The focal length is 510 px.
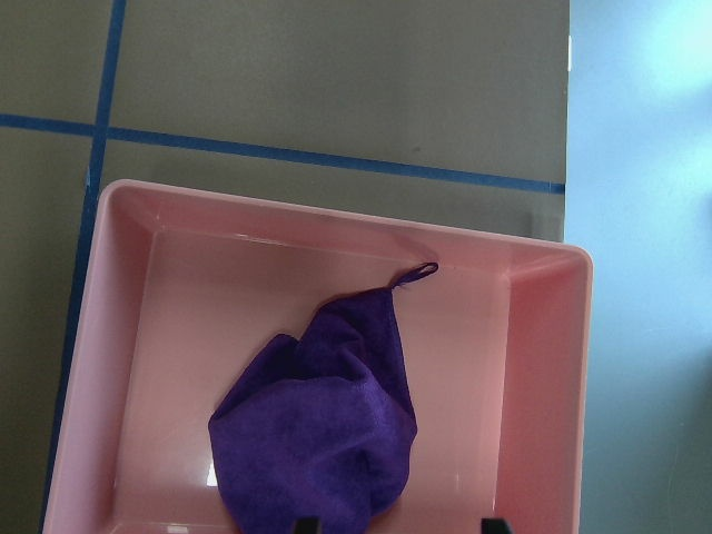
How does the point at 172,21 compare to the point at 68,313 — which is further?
the point at 172,21

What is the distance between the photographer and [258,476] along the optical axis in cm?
36.2

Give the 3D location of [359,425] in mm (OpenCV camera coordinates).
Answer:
(2, 107, 342)

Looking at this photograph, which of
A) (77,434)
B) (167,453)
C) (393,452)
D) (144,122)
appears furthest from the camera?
(144,122)

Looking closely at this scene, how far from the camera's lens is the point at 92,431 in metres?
0.329

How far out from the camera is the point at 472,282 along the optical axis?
17.59 inches

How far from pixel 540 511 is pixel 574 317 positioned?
0.145 meters

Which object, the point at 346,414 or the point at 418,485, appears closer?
the point at 346,414

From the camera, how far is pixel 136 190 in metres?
0.314

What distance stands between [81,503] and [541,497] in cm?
31.5

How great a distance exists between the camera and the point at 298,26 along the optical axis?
17.63 inches

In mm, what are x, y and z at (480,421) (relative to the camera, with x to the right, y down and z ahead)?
(104, 132, 435)

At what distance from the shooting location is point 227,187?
423 mm

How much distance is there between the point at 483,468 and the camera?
0.432 metres

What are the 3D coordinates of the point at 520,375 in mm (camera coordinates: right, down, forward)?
(133, 90, 422)

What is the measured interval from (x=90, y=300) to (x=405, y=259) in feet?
0.788

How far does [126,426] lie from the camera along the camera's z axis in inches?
15.27

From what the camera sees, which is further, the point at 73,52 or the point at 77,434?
the point at 73,52

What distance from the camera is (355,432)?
0.343 m

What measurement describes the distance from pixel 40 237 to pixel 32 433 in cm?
14.7

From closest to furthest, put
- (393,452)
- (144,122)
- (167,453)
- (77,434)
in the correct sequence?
(77,434) < (393,452) < (167,453) < (144,122)

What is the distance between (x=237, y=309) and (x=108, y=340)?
3.94 inches

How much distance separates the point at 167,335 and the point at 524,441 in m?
0.291
